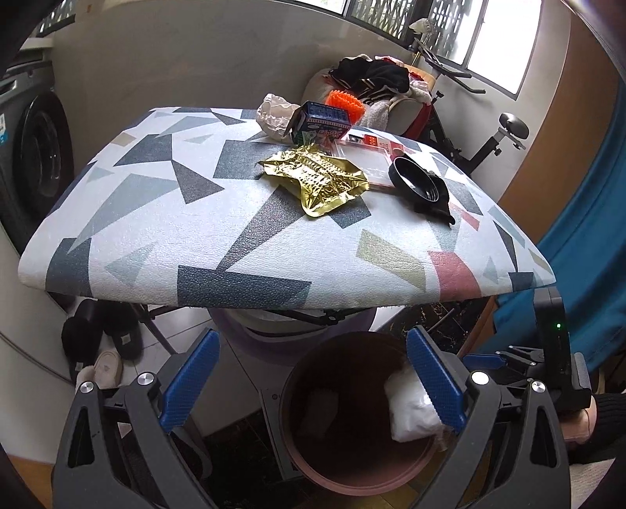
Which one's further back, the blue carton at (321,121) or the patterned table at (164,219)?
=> Of the blue carton at (321,121) and the patterned table at (164,219), the one sitting further away is the blue carton.
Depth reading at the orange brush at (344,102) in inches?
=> The camera is separated from the orange brush at (344,102) by 14.5 in.
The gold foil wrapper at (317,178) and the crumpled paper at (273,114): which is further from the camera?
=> Comparing the gold foil wrapper at (317,178) with the crumpled paper at (273,114), the object at greater depth is the crumpled paper.
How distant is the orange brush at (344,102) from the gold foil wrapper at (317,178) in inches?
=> Between the gold foil wrapper at (317,178) and the orange brush at (344,102), the distance is 7.9 in.
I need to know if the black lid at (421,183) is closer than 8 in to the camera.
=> no
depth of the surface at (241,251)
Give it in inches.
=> The range from the camera to the surface at (241,251) is 8.6 in.
